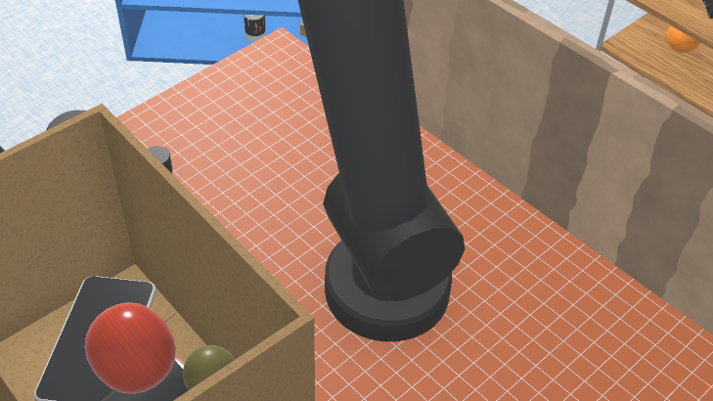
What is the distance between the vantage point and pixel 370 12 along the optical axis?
0.66m

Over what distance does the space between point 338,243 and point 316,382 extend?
153mm

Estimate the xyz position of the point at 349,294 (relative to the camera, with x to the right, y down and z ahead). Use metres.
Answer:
(-0.007, 0.093, 0.940)

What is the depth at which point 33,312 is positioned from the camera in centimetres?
93.6

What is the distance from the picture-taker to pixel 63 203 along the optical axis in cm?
87.5

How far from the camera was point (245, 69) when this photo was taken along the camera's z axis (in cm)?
121.7

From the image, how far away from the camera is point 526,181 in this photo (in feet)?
3.93

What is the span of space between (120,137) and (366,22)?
0.906 feet

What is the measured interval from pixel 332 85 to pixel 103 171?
0.923 feet

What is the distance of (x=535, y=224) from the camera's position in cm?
105.5

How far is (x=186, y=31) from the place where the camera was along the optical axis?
239.2cm

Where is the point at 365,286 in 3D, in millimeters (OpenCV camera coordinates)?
(9, 84, 932)

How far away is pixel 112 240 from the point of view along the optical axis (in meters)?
0.95

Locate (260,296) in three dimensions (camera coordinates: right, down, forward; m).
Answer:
(-0.075, 0.075, 0.742)

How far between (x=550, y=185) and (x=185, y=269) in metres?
0.50

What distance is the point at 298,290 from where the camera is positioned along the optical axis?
3.231ft

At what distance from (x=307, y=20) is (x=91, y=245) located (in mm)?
384
